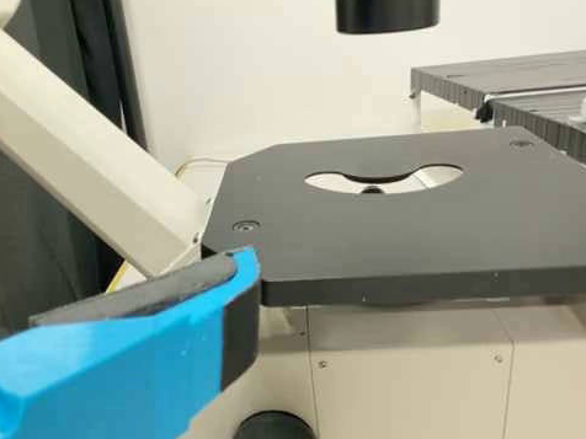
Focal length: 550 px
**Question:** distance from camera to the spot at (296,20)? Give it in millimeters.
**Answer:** 954 millimeters

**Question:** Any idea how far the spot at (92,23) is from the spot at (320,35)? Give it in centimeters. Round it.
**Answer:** 41 centimeters

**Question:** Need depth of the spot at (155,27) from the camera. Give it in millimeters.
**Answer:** 959 millimeters

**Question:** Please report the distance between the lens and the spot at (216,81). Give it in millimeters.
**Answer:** 993 millimeters

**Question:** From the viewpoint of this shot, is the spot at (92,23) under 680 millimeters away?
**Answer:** nope

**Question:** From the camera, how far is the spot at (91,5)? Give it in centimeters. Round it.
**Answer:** 95 centimeters

